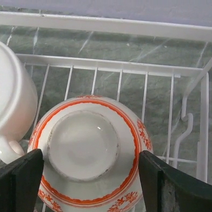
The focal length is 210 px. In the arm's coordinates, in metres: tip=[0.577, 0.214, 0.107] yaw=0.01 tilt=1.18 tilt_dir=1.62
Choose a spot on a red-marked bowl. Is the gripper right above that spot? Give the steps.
Red-marked bowl: pixel (84, 143)
Where the gripper would land: (94, 152)
Offset right in the picture ≈ -0.006 m
Offset up in the picture ≈ 0.005 m
Picture right, in the arm's axes = (cos(yaw), sin(yaw)) = (cos(0.01), sin(0.01)) = (1.000, 0.010)
Picture up, in the arm's axes = (-sin(yaw), cos(yaw)) = (-0.010, 1.000)
Move = offset right × picture right + offset up × picture up = -0.006 × (1.000, 0.010) + 0.005 × (-0.010, 1.000) = (-0.006, 0.005) m
Target = tip + move = (0.577, 0.214) + (-0.006, 0.005) = (0.571, 0.219) m
Distance to move = √((-0.006)² + 0.005²) = 0.008 m
Lined up (within 0.02 m)? 0.008 < 0.02, so yes
